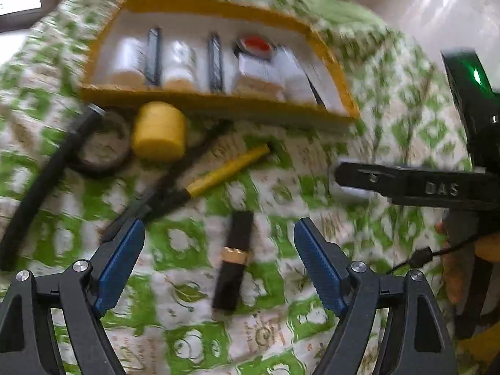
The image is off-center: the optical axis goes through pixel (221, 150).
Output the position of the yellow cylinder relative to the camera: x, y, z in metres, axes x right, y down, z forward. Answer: (-0.042, -0.023, 0.156)
